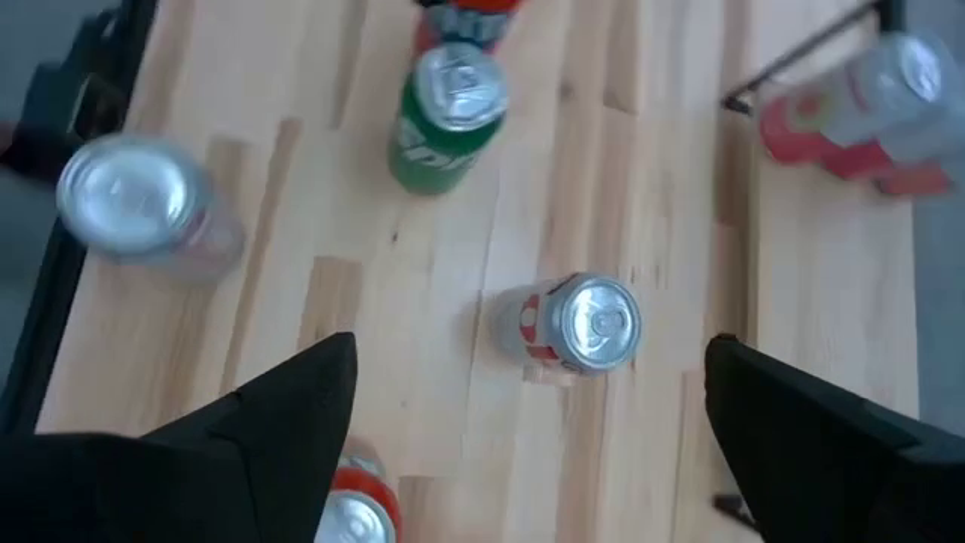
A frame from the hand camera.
Prompt: Point to a silver-and-red can, then give the depth in centimeters. Don't guess: give "NOT_FOUND" if it isn't shown.
Response: <581, 326>, 29.0cm

